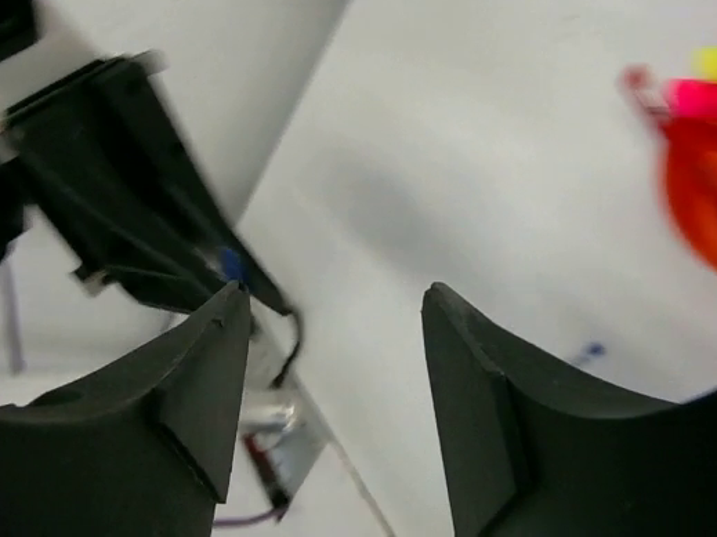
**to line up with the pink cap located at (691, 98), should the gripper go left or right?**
Right.

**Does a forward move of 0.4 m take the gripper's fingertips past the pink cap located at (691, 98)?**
Yes.

